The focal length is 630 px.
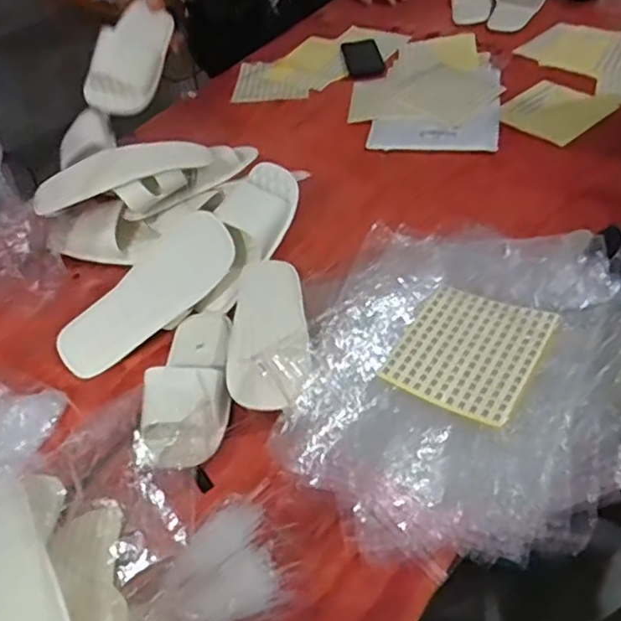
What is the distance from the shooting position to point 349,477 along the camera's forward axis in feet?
2.191

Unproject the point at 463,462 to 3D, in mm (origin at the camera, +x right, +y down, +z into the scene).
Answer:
(163, 162, 672)

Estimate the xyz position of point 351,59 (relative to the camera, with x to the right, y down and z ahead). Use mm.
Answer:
(94, -577, 1449)

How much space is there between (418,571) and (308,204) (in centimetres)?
62.6

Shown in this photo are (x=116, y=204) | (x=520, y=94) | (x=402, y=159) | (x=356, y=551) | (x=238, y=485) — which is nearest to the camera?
(x=356, y=551)

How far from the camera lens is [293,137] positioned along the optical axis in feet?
3.961

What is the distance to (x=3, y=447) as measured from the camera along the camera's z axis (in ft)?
2.334

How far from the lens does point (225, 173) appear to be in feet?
3.294

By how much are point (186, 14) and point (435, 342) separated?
1360 mm

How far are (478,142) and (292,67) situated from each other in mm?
544

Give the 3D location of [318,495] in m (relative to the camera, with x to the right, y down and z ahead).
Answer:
(0.009, 0.198, 0.668)

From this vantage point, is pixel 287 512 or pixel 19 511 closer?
pixel 19 511

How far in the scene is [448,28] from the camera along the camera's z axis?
5.147ft

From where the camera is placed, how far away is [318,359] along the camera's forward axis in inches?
30.27

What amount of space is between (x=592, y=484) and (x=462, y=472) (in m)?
0.125

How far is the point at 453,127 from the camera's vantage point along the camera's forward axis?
1.158 metres

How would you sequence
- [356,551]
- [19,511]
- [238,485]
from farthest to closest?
[238,485], [356,551], [19,511]

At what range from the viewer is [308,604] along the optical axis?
60.7 centimetres

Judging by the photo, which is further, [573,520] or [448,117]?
[448,117]

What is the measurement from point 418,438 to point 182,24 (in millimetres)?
1496

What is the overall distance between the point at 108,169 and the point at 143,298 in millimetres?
229

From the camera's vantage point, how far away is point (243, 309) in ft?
2.622

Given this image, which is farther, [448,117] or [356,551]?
[448,117]
